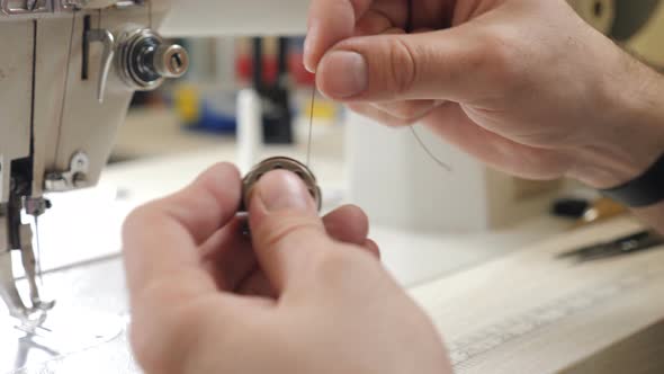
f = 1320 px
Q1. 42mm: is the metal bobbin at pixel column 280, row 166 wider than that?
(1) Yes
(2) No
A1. (2)

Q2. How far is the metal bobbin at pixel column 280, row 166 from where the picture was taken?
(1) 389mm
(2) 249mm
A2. (1)

